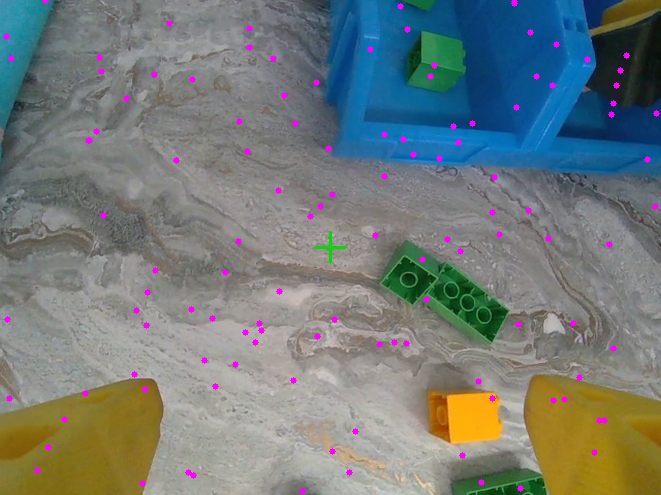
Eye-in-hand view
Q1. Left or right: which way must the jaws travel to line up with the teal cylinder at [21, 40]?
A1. left

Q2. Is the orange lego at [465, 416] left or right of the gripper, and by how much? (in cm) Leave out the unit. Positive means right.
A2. 8.6

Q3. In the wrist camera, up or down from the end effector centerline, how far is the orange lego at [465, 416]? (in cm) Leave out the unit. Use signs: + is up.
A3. -15.2

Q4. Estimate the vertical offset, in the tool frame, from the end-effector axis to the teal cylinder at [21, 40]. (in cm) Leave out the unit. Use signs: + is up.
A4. 8.1

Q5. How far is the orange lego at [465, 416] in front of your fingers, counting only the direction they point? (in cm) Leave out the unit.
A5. 13.2

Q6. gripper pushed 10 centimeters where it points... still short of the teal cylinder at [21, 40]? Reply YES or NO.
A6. YES

